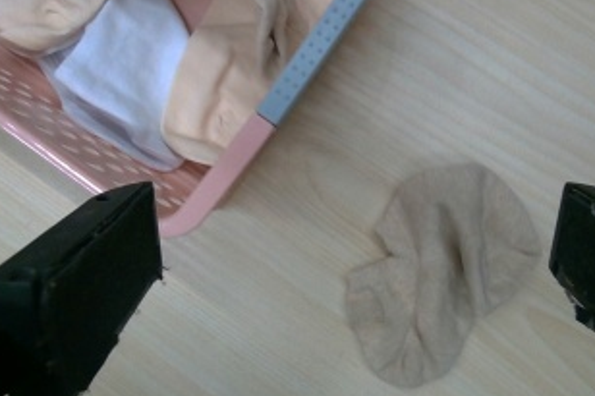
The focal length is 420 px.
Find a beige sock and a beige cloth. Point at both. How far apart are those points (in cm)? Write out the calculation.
Beige sock: pixel (43, 0), depth: about 24.6 cm
Beige cloth: pixel (456, 230), depth: about 24.3 cm
Difference across the image: about 27.8 cm
Depth difference = 24.6 - 24.3 = 0.3 cm
Distance = sqrt(difference across the image^2 + depth difference^2) = sqrt(27.8^2 + 0.3^2) = 27.8 cm
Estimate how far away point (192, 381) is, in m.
0.246
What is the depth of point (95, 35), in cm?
23.2
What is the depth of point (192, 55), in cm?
25.2
